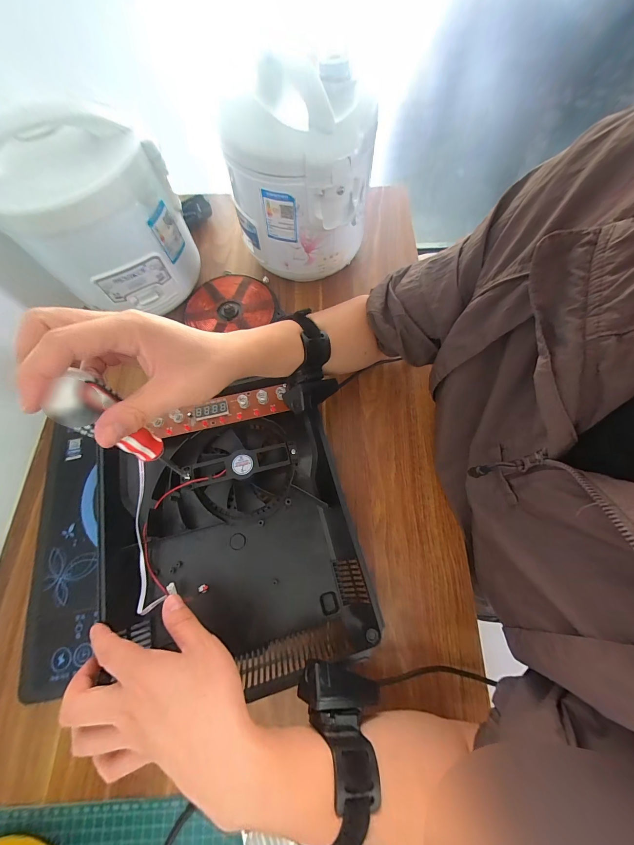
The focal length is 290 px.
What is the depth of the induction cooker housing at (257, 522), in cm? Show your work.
Edge pixels: (248, 388), (248, 702)
Real size ≈ 38.4 cm
Size in the image = 702 − 388 = 314 px
Distance from the camera = focal length × real size / size in the image = 290 × 38.4 / 314 = 35.5 cm
